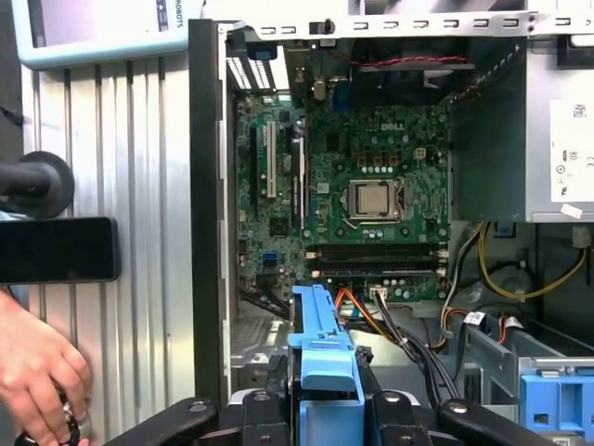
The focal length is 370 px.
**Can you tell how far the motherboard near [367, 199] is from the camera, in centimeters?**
42.0 cm

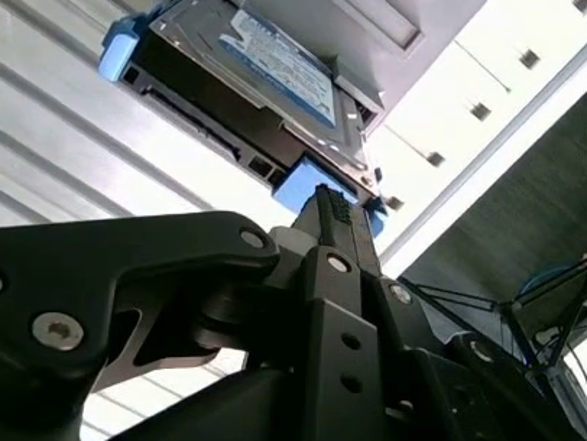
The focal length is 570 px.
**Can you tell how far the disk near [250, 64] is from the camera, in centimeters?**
22.9 cm

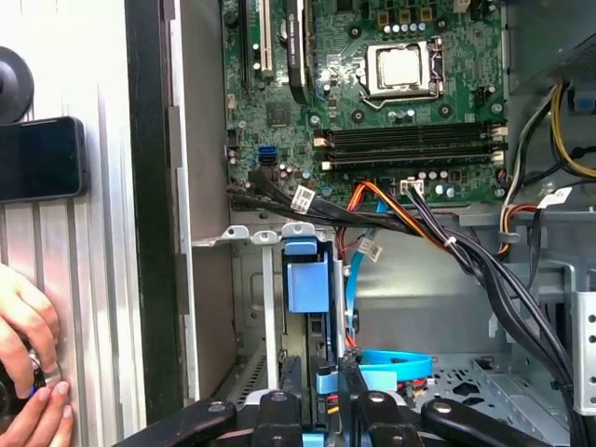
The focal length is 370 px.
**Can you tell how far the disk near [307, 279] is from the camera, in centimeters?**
19.7 cm

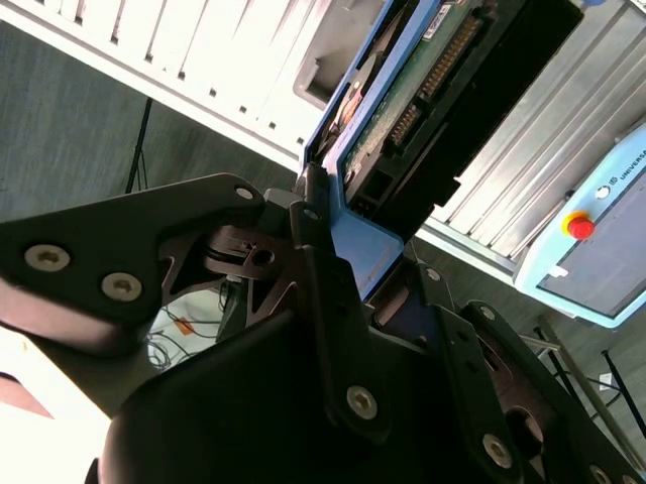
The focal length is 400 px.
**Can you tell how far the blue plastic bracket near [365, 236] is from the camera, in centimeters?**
12.9 cm

